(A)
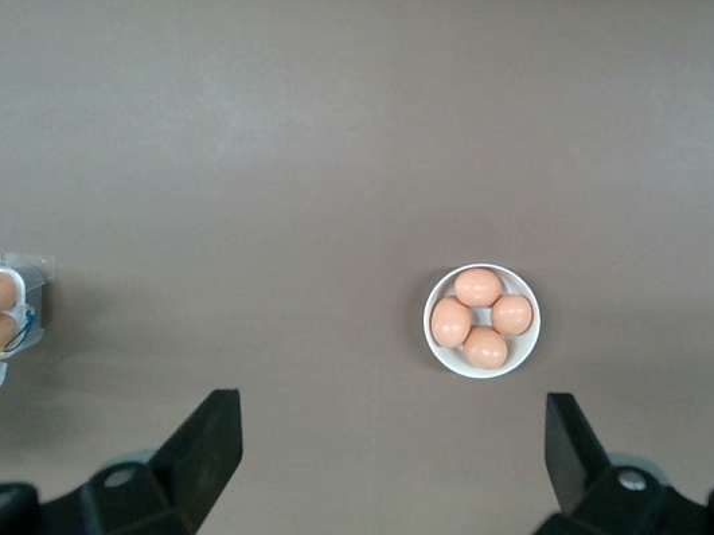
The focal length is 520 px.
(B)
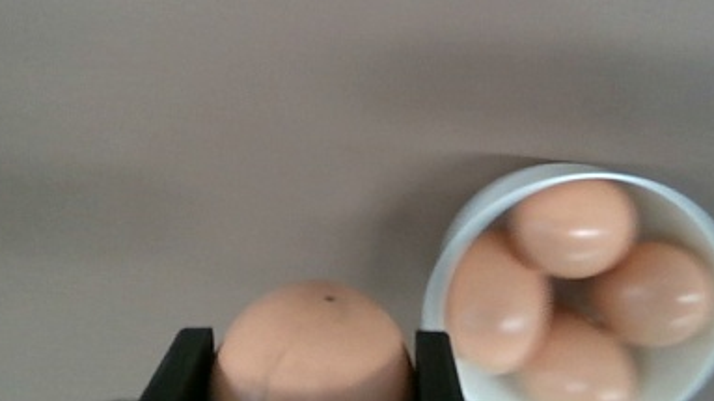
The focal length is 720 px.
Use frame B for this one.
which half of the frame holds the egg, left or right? Right
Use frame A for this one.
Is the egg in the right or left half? Right
